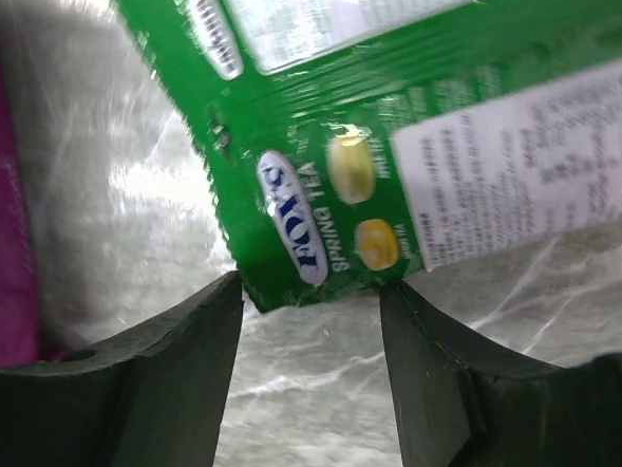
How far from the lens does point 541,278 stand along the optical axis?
14.3 cm

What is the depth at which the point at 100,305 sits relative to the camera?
0.549 feet

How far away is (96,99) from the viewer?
0.429 ft

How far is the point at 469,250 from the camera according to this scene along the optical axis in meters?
0.113

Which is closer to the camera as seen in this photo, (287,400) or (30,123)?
(30,123)

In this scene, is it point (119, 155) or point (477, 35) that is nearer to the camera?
point (477, 35)

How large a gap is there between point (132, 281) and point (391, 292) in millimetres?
99

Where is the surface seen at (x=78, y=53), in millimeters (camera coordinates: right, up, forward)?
(-70, 54, 125)

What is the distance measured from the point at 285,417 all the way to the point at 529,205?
0.139 metres

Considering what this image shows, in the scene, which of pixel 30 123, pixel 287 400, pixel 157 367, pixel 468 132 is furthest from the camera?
pixel 287 400

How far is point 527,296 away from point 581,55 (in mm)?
88

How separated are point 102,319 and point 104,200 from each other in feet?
0.177

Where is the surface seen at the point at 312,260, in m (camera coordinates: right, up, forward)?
(0.000, -0.008, 0.123)

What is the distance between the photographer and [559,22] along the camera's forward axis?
84 millimetres

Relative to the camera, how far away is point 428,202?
0.105 metres

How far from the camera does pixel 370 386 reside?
6.78 inches

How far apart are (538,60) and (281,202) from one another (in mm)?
72

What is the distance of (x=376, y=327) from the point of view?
6.25 inches

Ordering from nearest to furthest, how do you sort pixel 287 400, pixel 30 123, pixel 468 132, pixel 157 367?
pixel 157 367 < pixel 468 132 < pixel 30 123 < pixel 287 400

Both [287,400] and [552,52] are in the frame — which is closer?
[552,52]

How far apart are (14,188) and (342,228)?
4.42 inches

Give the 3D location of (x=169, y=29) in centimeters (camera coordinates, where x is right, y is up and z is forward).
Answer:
(-3.7, 5.4, 11.0)

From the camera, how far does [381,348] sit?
0.163 m
